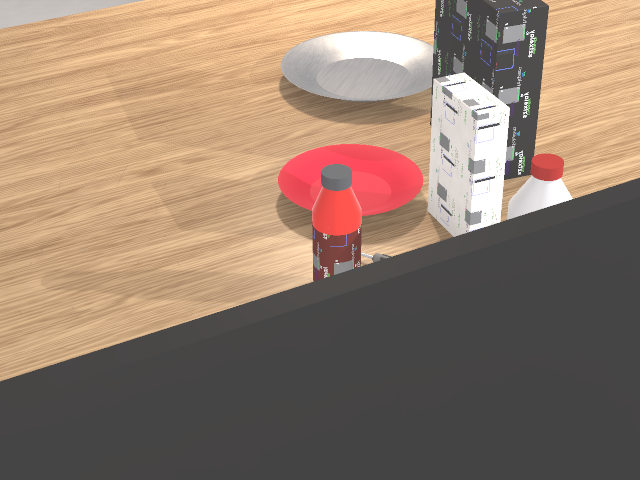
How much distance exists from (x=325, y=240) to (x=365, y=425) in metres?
0.395

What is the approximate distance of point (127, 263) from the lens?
4.096 feet

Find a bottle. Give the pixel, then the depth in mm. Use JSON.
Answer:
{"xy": [336, 224], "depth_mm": 1126}

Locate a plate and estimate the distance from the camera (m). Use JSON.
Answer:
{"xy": [360, 65], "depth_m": 1.660}

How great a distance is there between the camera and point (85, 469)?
66.4cm

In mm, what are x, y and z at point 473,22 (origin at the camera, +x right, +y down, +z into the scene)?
(176, -249, 1331)

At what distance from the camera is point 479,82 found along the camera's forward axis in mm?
1347

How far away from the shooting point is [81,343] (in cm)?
113.2

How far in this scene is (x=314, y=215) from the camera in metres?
1.137

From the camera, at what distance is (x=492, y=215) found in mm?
1247

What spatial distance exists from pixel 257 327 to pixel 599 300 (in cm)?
27.5

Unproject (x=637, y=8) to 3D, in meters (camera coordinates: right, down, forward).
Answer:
(0.503, -0.367, 1.839)

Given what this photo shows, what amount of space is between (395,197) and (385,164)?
0.233 ft

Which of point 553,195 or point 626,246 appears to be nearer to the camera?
point 626,246

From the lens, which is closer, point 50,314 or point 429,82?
point 50,314

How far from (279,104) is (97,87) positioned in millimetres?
262

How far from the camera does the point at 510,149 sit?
1367 millimetres

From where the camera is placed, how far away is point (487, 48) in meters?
1.310
